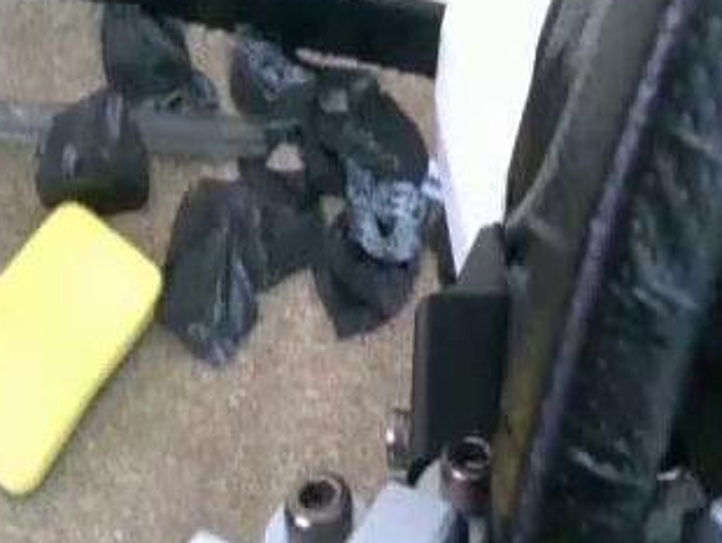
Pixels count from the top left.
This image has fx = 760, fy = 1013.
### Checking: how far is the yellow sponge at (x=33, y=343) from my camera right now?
approx. 41.1 centimeters

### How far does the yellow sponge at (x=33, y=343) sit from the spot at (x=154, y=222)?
approx. 9.6 centimeters

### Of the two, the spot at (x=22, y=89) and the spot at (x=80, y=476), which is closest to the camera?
the spot at (x=80, y=476)

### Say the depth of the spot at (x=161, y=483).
approx. 42.6 centimeters

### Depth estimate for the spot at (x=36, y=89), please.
approx. 50.4 centimeters

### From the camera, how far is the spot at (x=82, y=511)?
approx. 41.2 centimeters

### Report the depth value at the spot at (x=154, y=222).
approx. 48.0 centimeters

